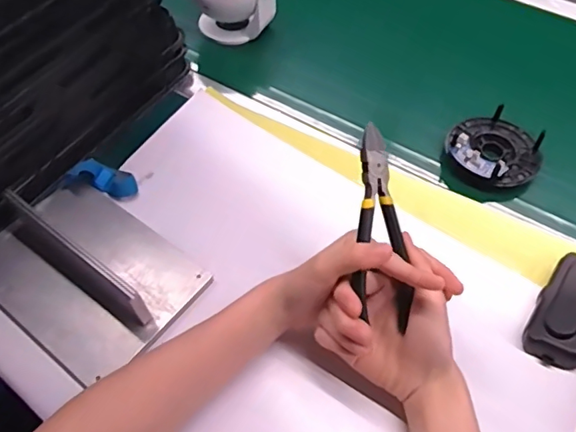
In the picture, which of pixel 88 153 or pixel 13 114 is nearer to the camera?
pixel 13 114

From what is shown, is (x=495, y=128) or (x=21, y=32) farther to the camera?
(x=495, y=128)

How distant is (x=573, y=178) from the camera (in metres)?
0.961

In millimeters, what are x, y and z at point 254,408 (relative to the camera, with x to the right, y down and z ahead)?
(-27, 153, 410)

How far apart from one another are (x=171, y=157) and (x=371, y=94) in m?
0.439

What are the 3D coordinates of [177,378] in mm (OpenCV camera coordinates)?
(-85, 124, 397)

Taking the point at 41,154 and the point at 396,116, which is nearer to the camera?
the point at 41,154

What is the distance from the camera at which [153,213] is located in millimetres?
553

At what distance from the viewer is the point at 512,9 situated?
2.683 feet

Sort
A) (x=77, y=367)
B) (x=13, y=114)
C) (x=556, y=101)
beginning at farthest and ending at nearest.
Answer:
(x=556, y=101) > (x=13, y=114) > (x=77, y=367)

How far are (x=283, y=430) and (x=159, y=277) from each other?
0.599 feet

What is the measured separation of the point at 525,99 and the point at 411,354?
697mm

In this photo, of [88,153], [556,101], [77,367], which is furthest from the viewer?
[556,101]

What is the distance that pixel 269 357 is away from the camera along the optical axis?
1.402 feet

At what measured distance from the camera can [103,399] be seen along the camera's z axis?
0.379m

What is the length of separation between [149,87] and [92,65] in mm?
96

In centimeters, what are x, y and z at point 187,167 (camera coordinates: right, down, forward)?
(-11.4, -5.5, 58.7)

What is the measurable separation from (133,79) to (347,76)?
39.3cm

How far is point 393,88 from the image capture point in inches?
35.11

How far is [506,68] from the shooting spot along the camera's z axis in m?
0.886

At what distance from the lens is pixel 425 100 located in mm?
915

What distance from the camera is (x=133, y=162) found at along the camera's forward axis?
57.4 cm

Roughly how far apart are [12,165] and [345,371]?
36.5cm
